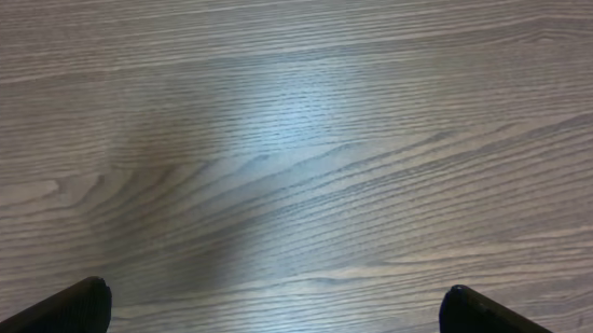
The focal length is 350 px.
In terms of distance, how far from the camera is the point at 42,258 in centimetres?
29.7

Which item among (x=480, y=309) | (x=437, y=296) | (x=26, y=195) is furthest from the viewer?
(x=437, y=296)

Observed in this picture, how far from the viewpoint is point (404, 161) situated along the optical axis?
352 millimetres

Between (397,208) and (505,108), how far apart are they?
153 mm

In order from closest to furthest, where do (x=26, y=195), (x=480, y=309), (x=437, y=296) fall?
(x=480, y=309), (x=26, y=195), (x=437, y=296)

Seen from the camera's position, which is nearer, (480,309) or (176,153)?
(480,309)

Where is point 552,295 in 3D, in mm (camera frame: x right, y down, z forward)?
(277, 140, 387)

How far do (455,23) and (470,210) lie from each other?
189 mm

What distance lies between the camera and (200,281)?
322mm

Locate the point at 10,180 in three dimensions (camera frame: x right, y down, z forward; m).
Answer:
(-0.250, 0.012, 0.290)

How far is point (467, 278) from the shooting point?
369 mm

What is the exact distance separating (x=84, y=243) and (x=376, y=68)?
316mm

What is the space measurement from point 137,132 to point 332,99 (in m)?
0.18

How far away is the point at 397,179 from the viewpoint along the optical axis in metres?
0.35

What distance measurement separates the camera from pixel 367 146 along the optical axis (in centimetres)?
34.5

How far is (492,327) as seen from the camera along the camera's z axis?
0.249 ft

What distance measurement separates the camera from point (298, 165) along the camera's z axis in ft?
1.09

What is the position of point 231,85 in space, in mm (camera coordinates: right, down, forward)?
(-60, -74, 320)

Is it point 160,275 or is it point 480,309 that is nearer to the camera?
point 480,309

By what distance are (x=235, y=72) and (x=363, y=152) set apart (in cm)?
14.3

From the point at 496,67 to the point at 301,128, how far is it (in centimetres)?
21.1

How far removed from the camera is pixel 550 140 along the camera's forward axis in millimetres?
379

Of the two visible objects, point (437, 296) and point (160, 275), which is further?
point (437, 296)
